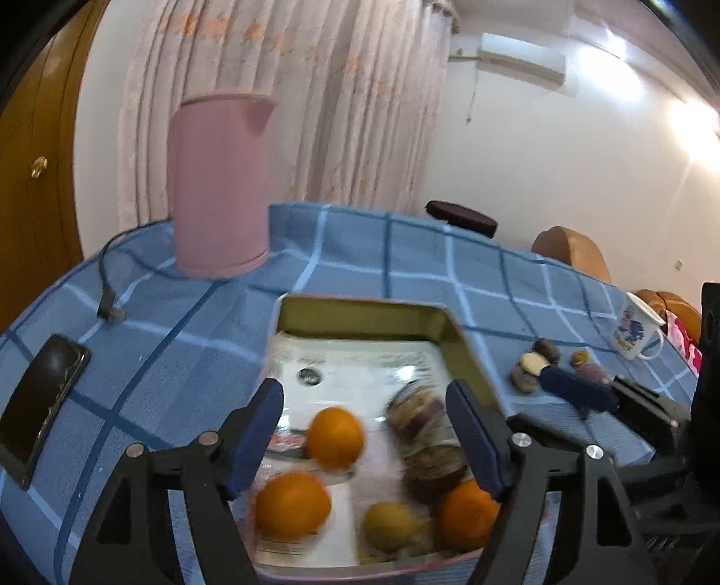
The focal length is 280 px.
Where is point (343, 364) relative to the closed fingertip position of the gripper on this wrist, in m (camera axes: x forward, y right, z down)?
(0.096, -0.016, 0.010)

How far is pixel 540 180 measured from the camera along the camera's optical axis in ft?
6.260

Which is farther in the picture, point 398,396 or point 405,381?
point 405,381

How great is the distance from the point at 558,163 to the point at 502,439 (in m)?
2.726

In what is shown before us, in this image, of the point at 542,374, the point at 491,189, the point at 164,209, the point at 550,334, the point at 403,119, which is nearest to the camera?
the point at 542,374

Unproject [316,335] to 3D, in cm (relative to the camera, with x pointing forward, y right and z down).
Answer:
(24.8, -4.2, 2.3)

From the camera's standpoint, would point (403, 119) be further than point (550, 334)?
Yes

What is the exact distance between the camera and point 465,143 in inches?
82.93

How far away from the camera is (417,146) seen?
200.7 centimetres

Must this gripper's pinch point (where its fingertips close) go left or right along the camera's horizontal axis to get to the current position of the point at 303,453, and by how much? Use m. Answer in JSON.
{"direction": "left", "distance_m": 0.036}

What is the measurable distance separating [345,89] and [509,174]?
174.6 cm

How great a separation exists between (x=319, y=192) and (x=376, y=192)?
64.8 cm

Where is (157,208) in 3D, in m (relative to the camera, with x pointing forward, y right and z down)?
(0.657, -0.652, -0.323)

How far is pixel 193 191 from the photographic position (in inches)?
9.73

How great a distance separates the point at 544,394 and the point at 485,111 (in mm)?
2671

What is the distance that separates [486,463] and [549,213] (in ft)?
8.880

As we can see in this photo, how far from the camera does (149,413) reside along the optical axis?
0.141 metres

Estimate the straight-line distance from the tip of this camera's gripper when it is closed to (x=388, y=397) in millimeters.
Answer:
84

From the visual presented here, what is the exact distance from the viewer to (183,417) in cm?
14.9

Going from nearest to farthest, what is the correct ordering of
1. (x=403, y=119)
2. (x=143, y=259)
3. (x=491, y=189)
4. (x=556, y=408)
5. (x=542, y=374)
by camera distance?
(x=542, y=374), (x=556, y=408), (x=143, y=259), (x=403, y=119), (x=491, y=189)

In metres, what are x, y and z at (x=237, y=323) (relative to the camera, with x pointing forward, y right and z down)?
(0.243, -0.118, 0.012)

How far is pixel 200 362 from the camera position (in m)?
0.194

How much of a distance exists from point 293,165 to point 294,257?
0.946 metres

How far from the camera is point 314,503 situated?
0.101m

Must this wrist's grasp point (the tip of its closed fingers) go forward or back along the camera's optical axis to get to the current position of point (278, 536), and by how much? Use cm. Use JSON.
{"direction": "back", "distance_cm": 3.7}

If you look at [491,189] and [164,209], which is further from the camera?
[491,189]

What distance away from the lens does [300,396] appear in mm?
189
